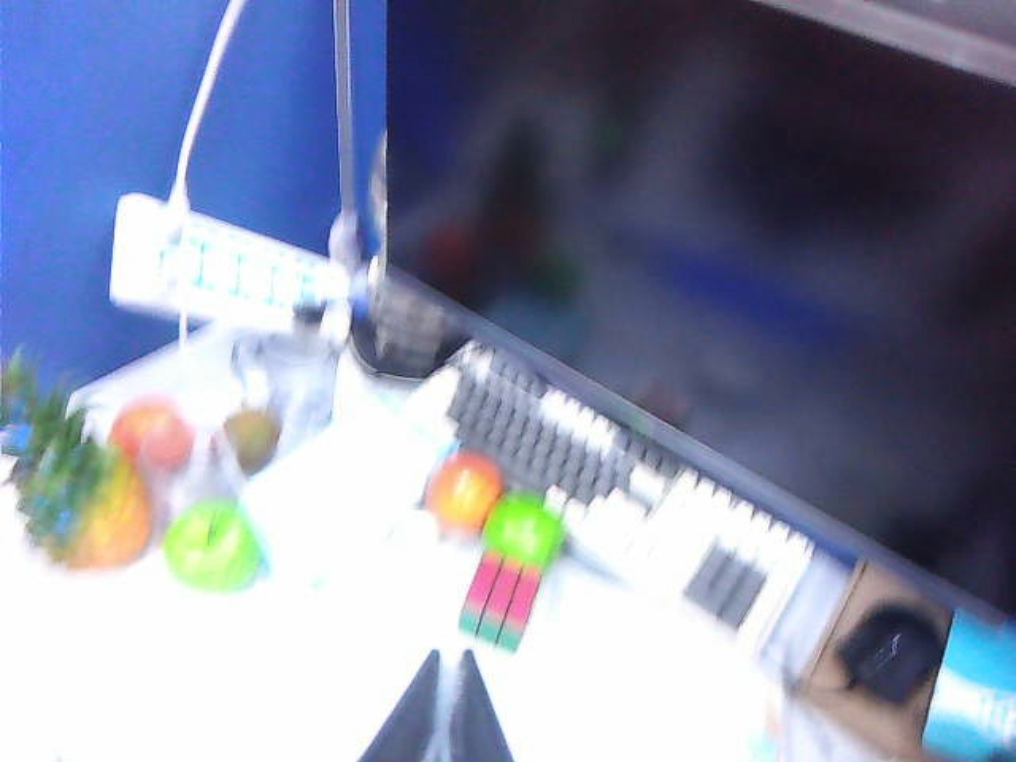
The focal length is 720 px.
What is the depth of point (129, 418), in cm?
69.6
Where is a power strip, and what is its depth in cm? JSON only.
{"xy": [216, 270], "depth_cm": 76.2}
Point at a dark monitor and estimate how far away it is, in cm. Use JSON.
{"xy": [738, 207], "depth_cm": 47.9}
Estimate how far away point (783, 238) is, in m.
0.474
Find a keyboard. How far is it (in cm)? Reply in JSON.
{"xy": [651, 519], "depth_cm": 72.9}
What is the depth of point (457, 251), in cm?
65.9
